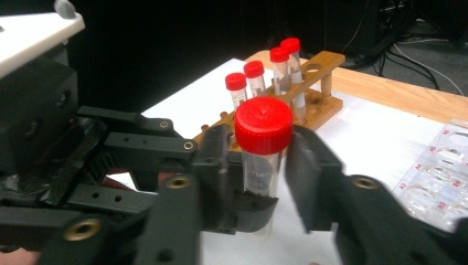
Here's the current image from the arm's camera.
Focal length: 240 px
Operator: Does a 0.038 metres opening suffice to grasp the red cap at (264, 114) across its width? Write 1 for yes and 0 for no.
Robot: 1
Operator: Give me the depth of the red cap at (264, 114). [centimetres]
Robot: 8.4 centimetres
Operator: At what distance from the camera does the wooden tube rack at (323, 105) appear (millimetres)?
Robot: 354 millimetres
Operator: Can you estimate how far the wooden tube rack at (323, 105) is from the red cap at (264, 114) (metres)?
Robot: 0.298 metres
